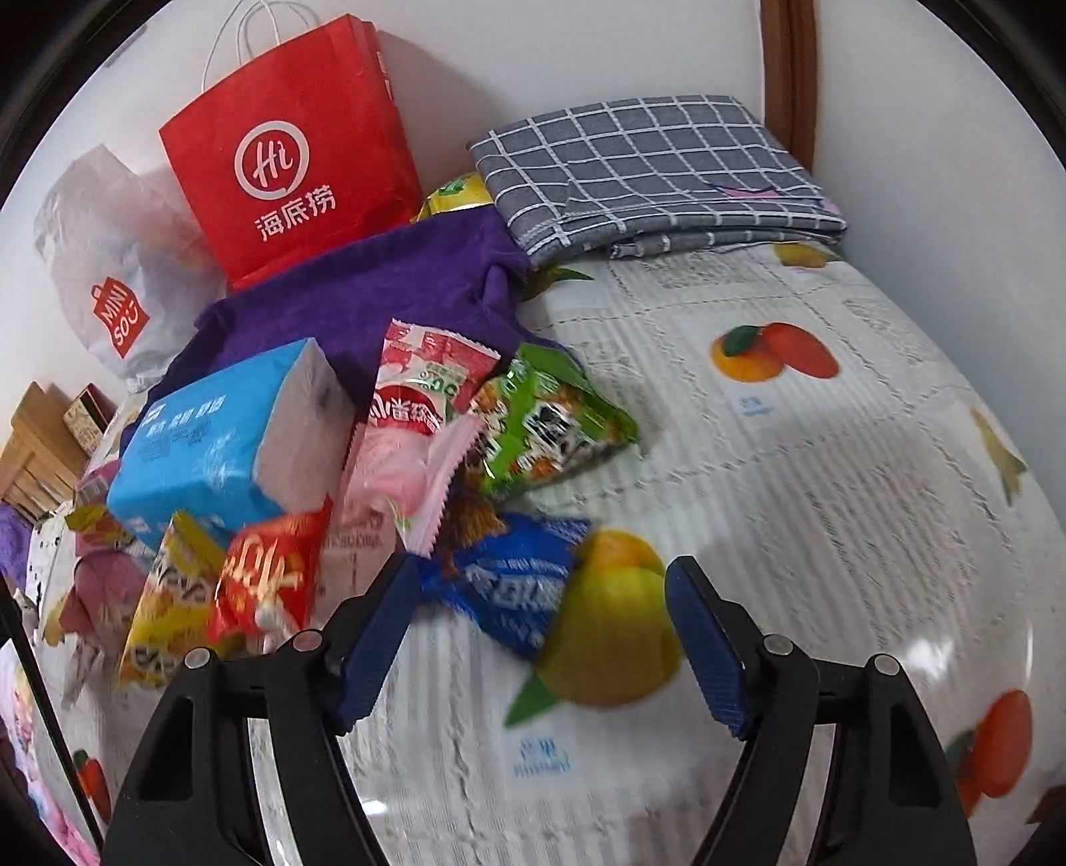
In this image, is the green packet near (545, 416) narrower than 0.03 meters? Nope
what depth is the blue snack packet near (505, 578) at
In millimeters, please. 127 millimeters
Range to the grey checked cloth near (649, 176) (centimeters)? 30.7 centimeters
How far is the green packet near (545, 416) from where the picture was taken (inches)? 5.6 inches
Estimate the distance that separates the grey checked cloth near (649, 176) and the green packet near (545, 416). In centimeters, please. 30.9 centimeters
